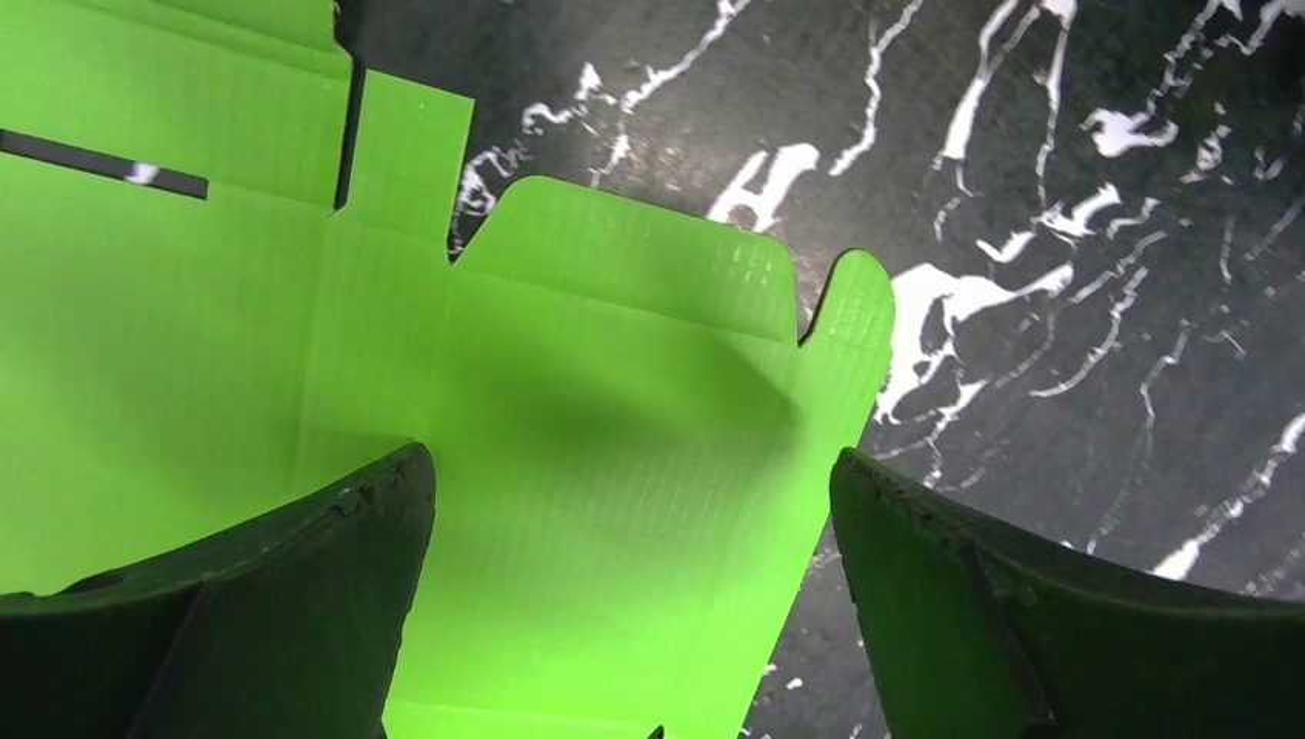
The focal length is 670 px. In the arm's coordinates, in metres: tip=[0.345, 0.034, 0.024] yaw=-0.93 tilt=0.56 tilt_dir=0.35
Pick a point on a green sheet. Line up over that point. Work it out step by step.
Green sheet: pixel (251, 334)
Where the gripper would land: (623, 438)
Offset right in the picture ≈ -0.077 m
Offset up in the picture ≈ 0.029 m
Picture right, in the arm's axes = (cos(yaw), sin(yaw)) = (cos(-0.93), sin(-0.93)) = (0.598, -0.802)
Picture up, in the arm's axes = (-sin(yaw), cos(yaw)) = (0.802, 0.598)
Move = offset right × picture right + offset up × picture up = -0.077 × (0.598, -0.802) + 0.029 × (0.802, 0.598) = (-0.023, 0.079) m
New position = tip + move = (0.345, 0.034) + (-0.023, 0.079) = (0.322, 0.113) m
Distance to move = √((-0.023)² + 0.079²) = 0.082 m
Lined up already (within 0.02 m)? 0.082 ≥ 0.02, so no
